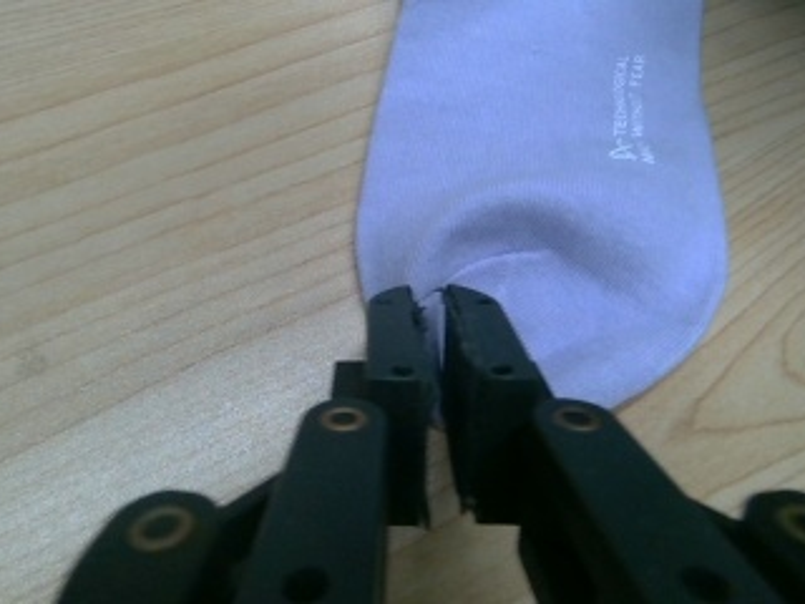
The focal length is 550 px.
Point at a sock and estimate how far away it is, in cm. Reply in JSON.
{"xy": [539, 195], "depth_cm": 11.3}
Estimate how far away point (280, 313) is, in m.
0.12
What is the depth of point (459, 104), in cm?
12.9
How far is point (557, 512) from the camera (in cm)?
6.6
